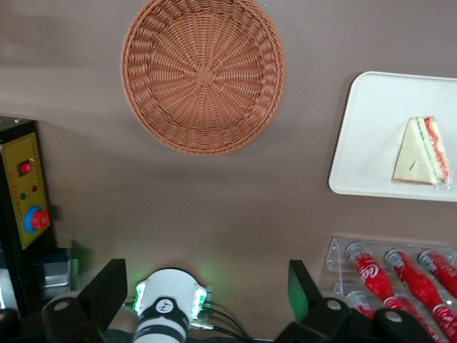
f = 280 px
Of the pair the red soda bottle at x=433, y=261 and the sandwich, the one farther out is the red soda bottle.
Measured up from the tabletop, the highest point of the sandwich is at 10.2 cm.
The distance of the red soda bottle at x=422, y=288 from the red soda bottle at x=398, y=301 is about 8.0 cm.
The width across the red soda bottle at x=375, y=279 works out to 4.9 cm.
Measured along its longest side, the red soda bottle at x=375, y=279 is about 15.0 cm.
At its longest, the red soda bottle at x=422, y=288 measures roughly 15.5 cm.
